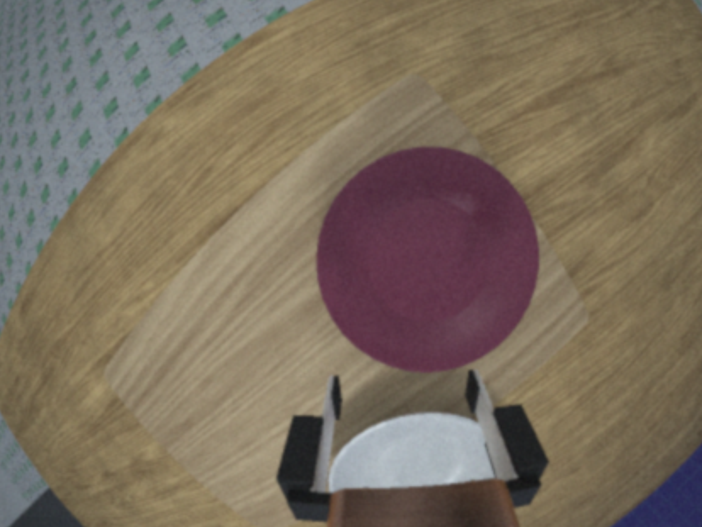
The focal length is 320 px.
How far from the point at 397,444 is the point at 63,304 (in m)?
0.370

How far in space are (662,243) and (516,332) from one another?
19.1cm

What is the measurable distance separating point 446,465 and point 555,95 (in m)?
0.335

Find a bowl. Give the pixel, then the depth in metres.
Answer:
(412,453), 0.240 metres

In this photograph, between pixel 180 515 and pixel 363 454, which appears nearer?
pixel 363 454

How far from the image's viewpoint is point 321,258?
0.212m

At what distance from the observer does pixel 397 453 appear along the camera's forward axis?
9.46 inches

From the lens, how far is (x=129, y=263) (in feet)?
0.801

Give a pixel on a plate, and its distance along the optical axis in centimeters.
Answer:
[428, 260], 22.2 centimeters

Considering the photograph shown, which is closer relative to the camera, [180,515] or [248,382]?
[248,382]

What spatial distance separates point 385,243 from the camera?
22.2 centimetres

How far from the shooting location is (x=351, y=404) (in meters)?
0.241

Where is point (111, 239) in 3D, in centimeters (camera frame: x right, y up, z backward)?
(-22.2, 2.4, -24.3)

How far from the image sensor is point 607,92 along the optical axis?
201 millimetres

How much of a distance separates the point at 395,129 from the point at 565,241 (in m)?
0.160

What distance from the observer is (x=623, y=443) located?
236 mm

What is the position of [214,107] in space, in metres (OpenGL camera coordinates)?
(-0.112, 0.125, -0.226)

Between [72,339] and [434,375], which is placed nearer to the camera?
[434,375]

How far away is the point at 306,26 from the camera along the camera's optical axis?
0.703 feet
